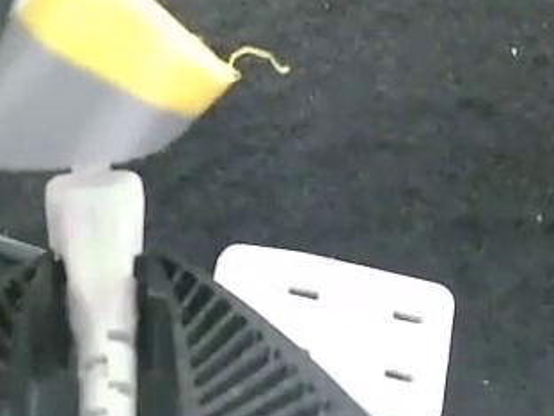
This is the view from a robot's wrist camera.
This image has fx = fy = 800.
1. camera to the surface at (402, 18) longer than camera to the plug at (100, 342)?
Yes.
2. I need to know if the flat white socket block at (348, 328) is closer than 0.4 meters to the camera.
Yes.
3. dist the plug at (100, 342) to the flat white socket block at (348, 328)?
About 65 millimeters.
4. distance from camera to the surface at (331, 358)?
About 165 millimeters.
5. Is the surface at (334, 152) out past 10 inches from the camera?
No.
